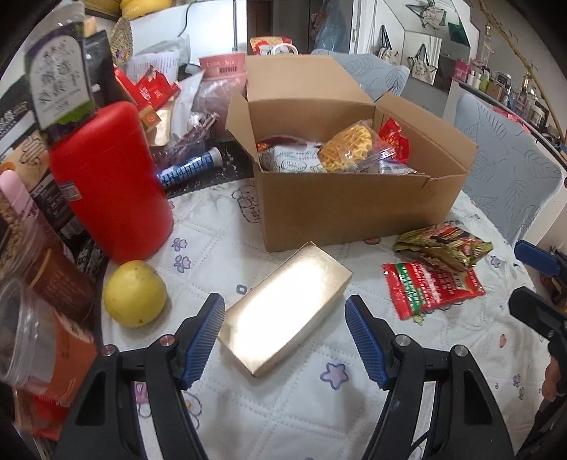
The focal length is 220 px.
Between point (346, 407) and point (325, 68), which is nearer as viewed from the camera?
point (346, 407)

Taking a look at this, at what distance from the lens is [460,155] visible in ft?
0.590

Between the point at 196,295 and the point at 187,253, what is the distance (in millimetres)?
49

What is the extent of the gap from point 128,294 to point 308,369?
14.5cm

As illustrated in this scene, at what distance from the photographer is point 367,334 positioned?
0.081 m

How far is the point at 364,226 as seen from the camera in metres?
0.198

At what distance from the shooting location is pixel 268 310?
135 millimetres

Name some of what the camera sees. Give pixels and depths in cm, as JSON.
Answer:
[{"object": "gold box", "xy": [287, 304], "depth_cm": 13.8}, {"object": "crumpled gold-red wrapper", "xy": [443, 244], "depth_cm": 15.9}, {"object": "red snack packet", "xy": [432, 288], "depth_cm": 17.1}, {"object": "open cardboard box", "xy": [354, 209], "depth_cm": 17.6}, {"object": "red canister", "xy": [110, 177], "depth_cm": 12.9}, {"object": "yellow fruit", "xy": [135, 294], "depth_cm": 13.2}]

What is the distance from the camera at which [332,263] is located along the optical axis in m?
0.157

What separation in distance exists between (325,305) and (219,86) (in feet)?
0.976

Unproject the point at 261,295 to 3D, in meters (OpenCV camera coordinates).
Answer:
(-0.014, 0.037, 0.141)

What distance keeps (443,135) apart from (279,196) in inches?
9.45

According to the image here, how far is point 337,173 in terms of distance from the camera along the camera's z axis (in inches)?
5.68

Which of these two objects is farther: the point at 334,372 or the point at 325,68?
the point at 325,68

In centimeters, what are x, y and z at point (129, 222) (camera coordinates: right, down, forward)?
(-14.1, -1.6, 16.5)

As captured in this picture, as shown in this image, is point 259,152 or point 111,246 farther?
point 259,152

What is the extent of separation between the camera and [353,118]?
336 mm

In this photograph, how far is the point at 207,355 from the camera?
0.279ft
